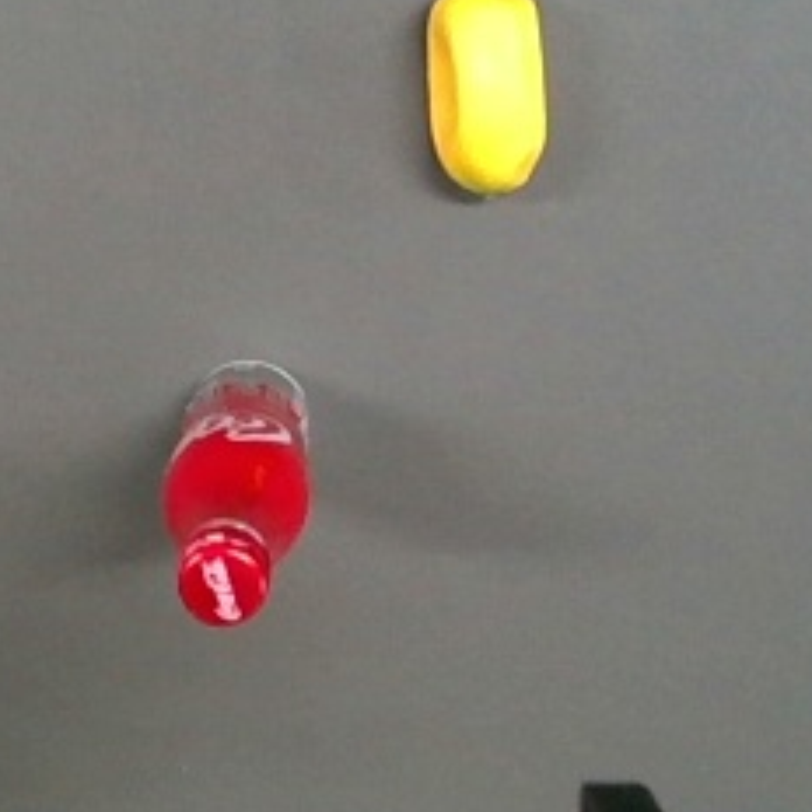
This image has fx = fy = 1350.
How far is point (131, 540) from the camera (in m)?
0.595
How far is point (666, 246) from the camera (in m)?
0.560
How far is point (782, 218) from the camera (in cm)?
55.6
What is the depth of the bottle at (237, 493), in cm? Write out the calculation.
Physical size ≈ 5.1 cm
Edge pixels: (162, 493), (309, 493)
Apparent size = 309 - 162 = 147 px
Distance from the camera = focal length × physical size / apparent size = 1350 × 5.1 / 147 = 46.8 cm
